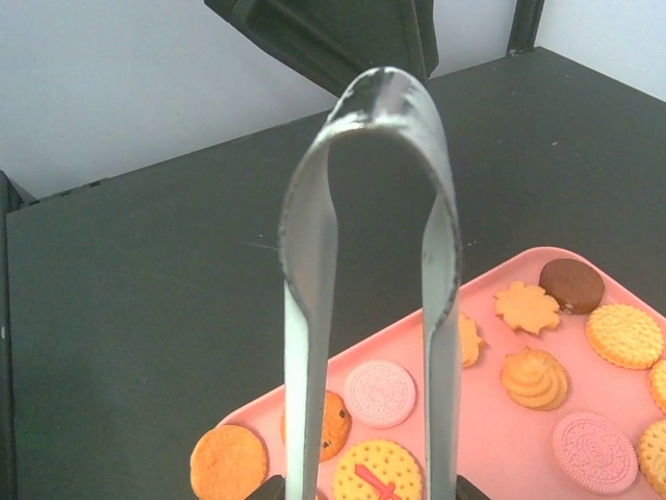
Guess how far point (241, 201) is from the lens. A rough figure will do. ~43 cm
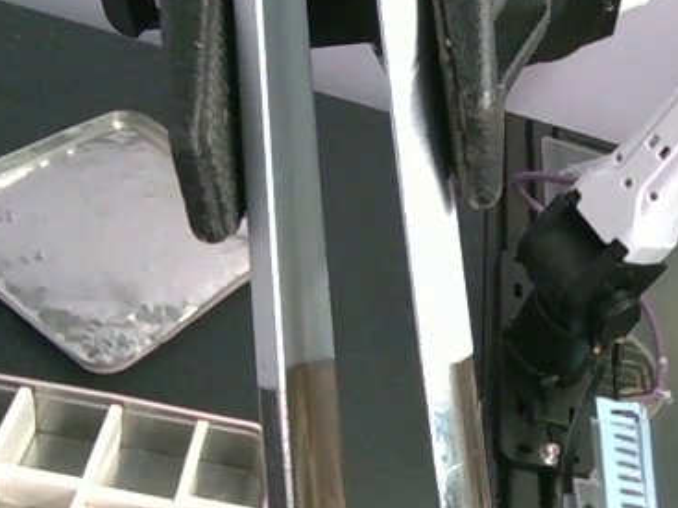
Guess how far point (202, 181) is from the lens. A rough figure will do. ~9 cm
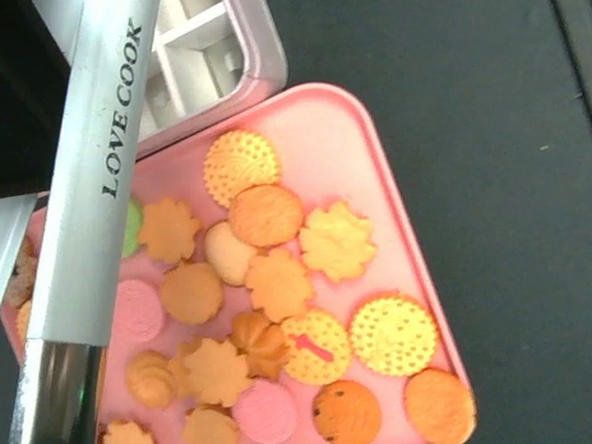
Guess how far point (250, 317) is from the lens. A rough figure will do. ~34 cm
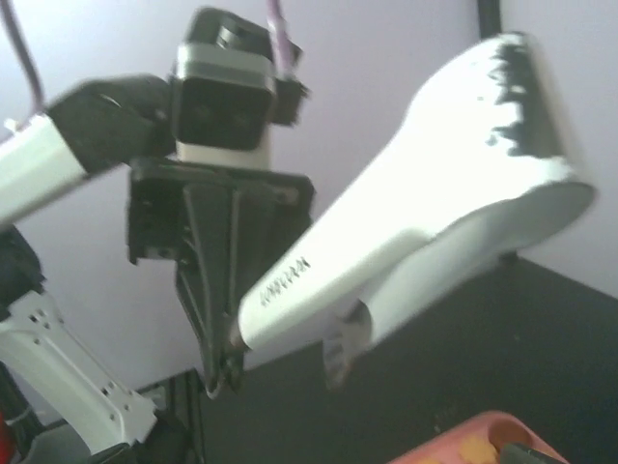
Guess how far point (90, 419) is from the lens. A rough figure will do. ~42 cm
